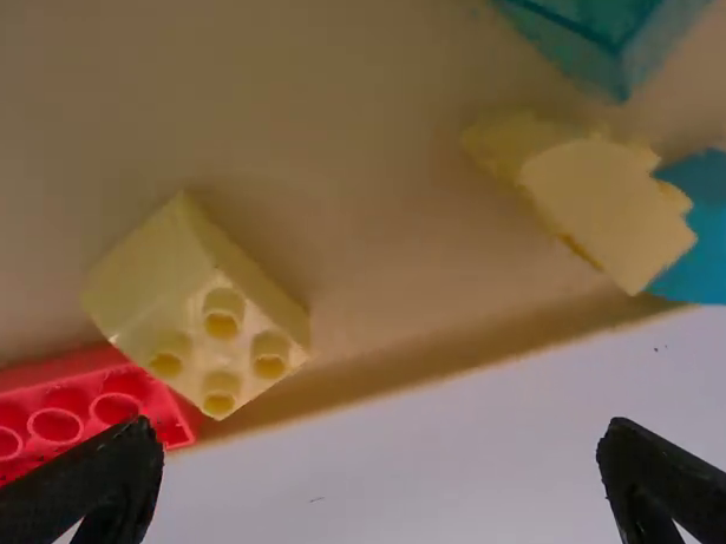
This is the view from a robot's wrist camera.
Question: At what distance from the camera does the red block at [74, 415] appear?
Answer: about 12 cm

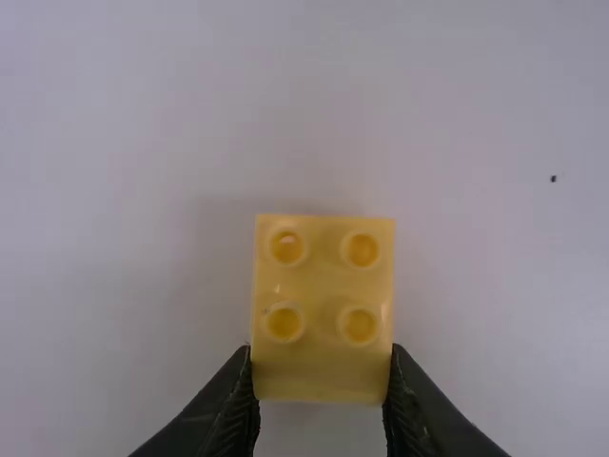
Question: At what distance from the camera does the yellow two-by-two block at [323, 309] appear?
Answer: about 9 cm

